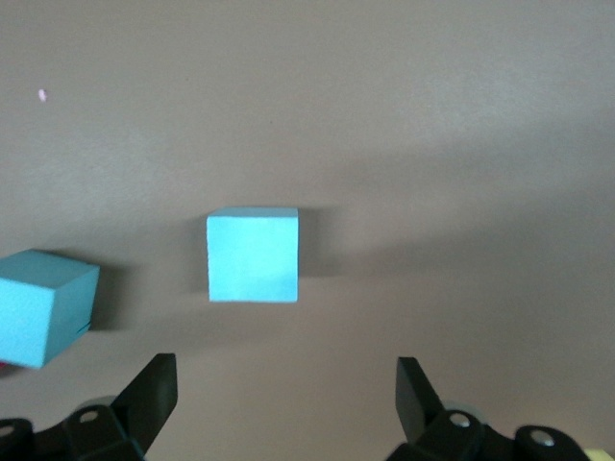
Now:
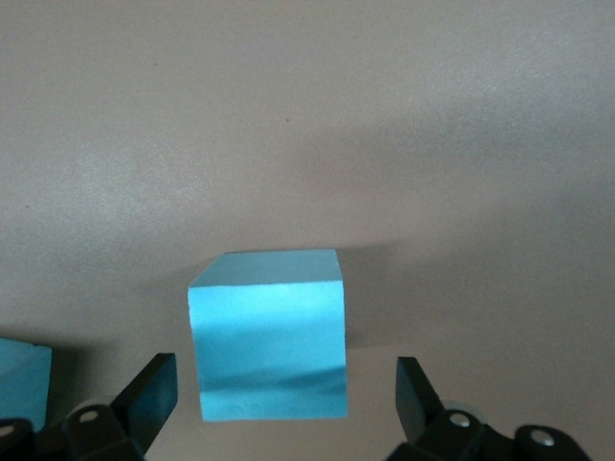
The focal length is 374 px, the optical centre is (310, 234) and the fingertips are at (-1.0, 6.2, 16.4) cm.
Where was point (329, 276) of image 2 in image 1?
[290, 215]
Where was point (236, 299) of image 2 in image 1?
[235, 225]
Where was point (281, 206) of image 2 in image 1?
[263, 177]
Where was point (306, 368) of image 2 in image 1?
[273, 269]
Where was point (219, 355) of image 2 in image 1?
[222, 260]
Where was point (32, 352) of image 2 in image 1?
[84, 269]
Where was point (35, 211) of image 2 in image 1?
[96, 171]
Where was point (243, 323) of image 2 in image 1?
[239, 240]
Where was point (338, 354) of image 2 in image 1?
[292, 262]
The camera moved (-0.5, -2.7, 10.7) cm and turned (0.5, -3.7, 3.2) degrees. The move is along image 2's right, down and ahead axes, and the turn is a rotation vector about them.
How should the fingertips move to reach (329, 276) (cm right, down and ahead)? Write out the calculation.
Match in image 1: (290, 215)
Lens distortion: small
With the camera's turn undone = (290, 215) rotated by (-0.5, 3.7, -3.2) degrees = (313, 219)
Parallax in y = 219 - 276 = -57 px
Pixels from centre = 219 - 234 = -15 px
Depth = (focal length * move down - pixels from centre * move ahead) / parallax = (374 * (-2.7) - (-15) * 10.7) / (-57) = (-1009.8 - (-160.5)) / (-57) = -849.3 / (-57) = 14.9 cm
Right of the camera = (x - centre x) * depth / focal length = (329 - 310) * 14.9 / 374 = 0.8 cm
Down from the camera = (y - centre y) * depth / focal length = (276 - 234) * 14.9 / 374 = 1.7 cm
From the fingertips = (right, down, depth) - fingertips = (0.8, 1.7, 14.9) - (-1.0, 6.2, 16.4) = (1.8, -4.5, -1.5) cm
Is that point where the fingertips would close? no
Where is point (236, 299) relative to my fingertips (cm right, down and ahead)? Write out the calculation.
Match in image 1: (235, 225)
Lens distortion: small
With the camera's turn undone = (235, 225) rotated by (-0.5, 3.7, -3.2) degrees = (260, 232)
Parallax in y = 232 - 299 = -67 px
Pixels from centre = 232 - 234 = -2 px
Depth = (focal length * move down - pixels from centre * move ahead) / parallax = (374 * (-2.7) - (-2) * 10.7) / (-67) = (-1009.8 - (-21.4)) / (-67) = -988.4 / (-67) = 14.8 cm
Right of the camera = (x - centre x) * depth / focal length = (236 - 310) * 14.8 / 374 = -2.9 cm
Down from the camera = (y - centre y) * depth / focal length = (299 - 234) * 14.8 / 374 = 2.6 cm
From the fingertips = (right, down, depth) - fingertips = (-2.9, 2.6, 14.8) - (-1.0, 6.2, 16.4) = (-1.9, -3.6, -1.6) cm
Is that point where the fingertips would close? no
